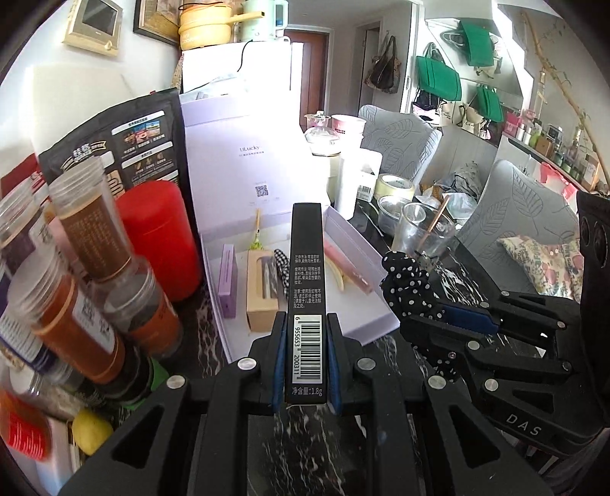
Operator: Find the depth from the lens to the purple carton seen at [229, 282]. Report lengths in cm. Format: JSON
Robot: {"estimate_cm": 26.4}
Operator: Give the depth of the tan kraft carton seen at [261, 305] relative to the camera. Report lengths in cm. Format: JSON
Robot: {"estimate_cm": 25.0}
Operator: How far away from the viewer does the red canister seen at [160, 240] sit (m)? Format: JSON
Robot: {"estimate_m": 0.226}
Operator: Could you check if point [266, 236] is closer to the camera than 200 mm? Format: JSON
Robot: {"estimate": false}
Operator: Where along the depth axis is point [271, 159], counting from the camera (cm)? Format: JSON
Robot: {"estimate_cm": 37.7}
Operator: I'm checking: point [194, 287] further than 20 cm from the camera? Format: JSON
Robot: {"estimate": true}
